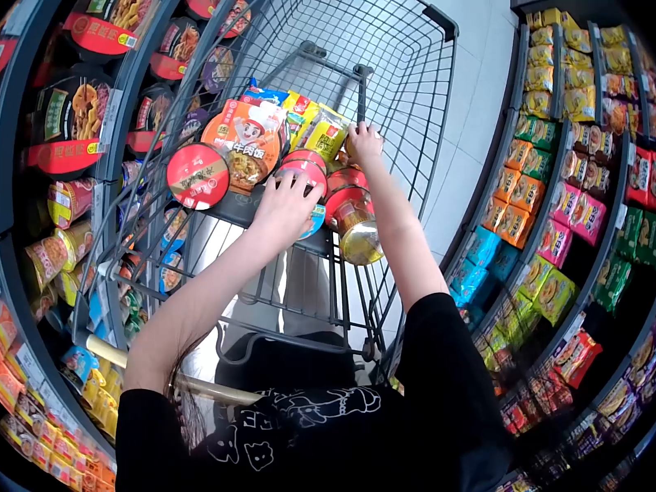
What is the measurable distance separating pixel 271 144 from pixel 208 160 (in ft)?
0.452

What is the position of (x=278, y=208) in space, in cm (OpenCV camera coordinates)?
(-6.2, -4.7, 31.2)

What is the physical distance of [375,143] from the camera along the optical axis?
51.4cm

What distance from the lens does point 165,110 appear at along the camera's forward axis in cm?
50.6

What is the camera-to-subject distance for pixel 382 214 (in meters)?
0.365

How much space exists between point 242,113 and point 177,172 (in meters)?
0.163

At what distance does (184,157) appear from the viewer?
33.6 cm

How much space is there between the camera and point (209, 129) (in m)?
0.405

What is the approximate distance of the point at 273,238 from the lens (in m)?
0.291

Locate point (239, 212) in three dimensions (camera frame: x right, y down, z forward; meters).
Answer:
(-0.167, -0.064, 0.456)

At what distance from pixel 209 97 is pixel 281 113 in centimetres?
57.1

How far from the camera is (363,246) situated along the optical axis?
0.437m

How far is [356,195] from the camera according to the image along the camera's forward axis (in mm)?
509

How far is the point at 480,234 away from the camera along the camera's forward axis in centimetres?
115.1

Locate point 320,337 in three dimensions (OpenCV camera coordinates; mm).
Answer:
(-15, 197, 522)
